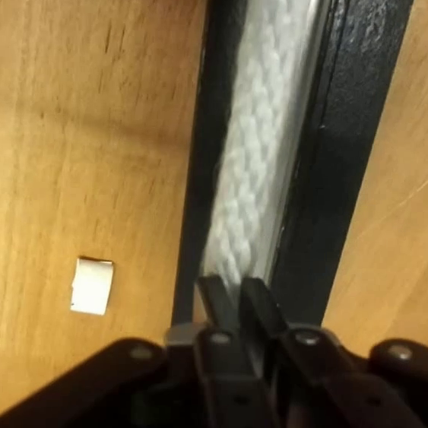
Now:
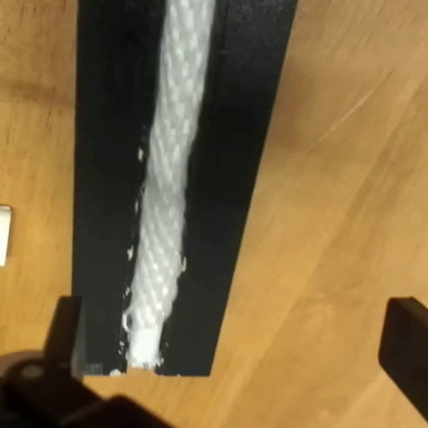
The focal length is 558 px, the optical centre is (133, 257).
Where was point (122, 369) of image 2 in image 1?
hidden
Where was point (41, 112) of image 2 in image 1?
[145, 180]
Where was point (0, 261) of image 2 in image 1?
[100, 310]
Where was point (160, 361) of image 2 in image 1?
hidden
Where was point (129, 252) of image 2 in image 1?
hidden
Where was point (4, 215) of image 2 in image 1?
[107, 269]
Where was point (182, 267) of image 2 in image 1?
hidden
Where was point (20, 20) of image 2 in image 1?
[134, 106]
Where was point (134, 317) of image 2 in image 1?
hidden
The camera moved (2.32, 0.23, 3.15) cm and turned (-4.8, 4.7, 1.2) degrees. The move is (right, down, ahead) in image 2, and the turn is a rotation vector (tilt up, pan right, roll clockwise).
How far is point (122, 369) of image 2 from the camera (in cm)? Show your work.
Match in image 1: hidden, so can't triangulate
Depth: about 26.2 cm
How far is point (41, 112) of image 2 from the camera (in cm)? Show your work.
Match in image 1: (145, 180)
Lens distortion: small
With the camera's turn undone = (145, 180) rotated by (4.8, -4.7, -1.2) degrees = (97, 132)
Parallax in x = 97 - 41 = 56 px
Pixels from centre = 97 - 133 = -36 px
Depth = (focal length * move right - pixels from centre * move ahead) / parallax = (558 * 2.32 - (-36) * 3.15) / 56 = (1294.56 - (-113.4)) / 56 = 1407.96 / 56 = 25.1 cm
